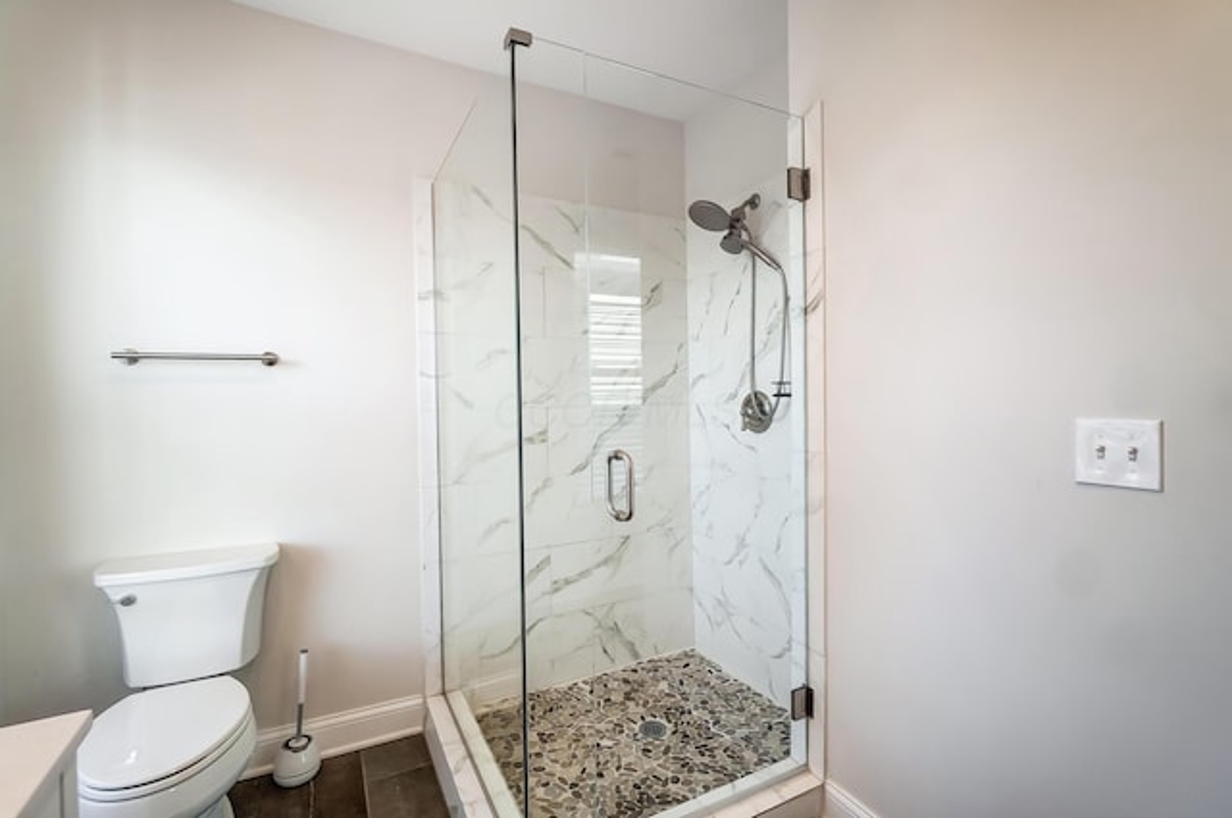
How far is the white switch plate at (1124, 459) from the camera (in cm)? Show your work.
Opposite edges: (1074, 454), (1163, 454)
Actual span ≈ 16.4 cm
Span in pixels = 1163 − 1074 = 89 px
Focal length ≈ 550 px
Distance from the camera = focal length × actual span / span in pixels = 550 × 16.4 / 89 = 101.3 cm
